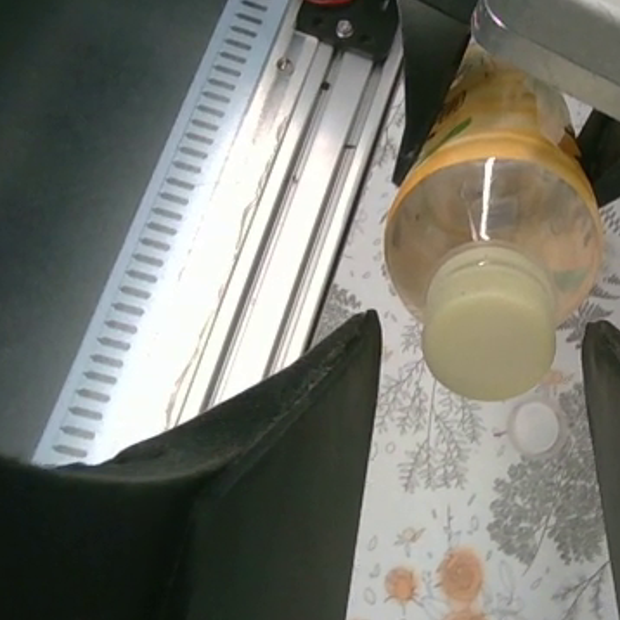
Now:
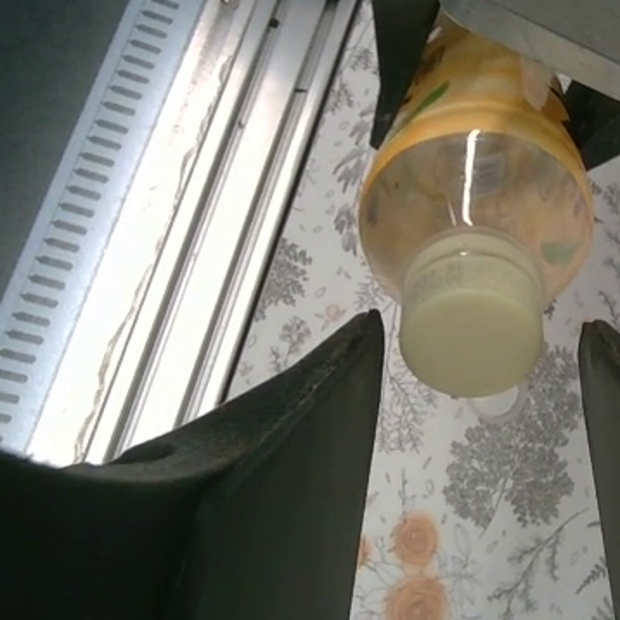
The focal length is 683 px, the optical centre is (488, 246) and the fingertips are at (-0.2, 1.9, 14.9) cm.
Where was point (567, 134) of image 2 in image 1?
[579, 167]
